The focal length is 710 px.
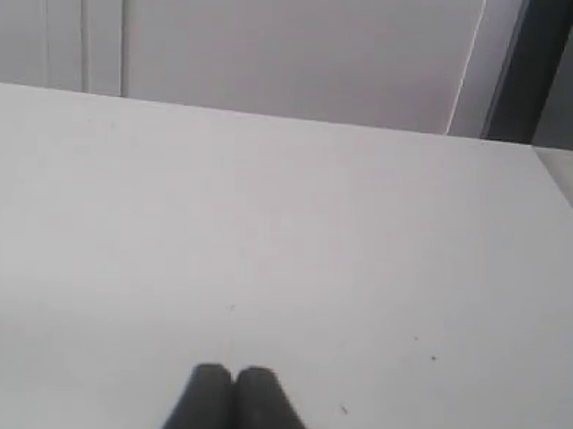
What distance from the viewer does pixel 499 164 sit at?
0.706 metres

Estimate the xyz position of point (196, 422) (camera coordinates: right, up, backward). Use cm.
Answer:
(-1.2, -2.7, -9.3)

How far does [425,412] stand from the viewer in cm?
40.6

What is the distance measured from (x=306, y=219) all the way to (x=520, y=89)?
21.95 inches

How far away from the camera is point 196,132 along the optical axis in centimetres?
68.4

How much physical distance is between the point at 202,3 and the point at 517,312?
625 millimetres

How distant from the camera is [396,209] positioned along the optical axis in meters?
0.603

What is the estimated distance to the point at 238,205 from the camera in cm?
57.7

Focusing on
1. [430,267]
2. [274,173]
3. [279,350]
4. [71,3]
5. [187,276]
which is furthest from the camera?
[71,3]

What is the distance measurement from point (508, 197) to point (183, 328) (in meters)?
0.343

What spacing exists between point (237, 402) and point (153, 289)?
0.374 metres

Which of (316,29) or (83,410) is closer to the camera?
(83,410)

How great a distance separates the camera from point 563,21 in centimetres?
95.8

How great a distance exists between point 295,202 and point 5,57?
1.979 ft

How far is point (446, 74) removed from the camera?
3.247 ft

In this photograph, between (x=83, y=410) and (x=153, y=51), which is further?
(x=153, y=51)

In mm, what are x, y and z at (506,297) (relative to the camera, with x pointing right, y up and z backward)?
(153, -58, -513)

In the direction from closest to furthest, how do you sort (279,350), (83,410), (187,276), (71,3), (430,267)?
(83,410)
(279,350)
(187,276)
(430,267)
(71,3)

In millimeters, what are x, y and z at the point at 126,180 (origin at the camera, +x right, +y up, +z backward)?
(-133, 28, -588)

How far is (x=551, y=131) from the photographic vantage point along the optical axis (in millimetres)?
1042

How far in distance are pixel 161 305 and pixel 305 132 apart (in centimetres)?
31.3

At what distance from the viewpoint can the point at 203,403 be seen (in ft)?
0.325
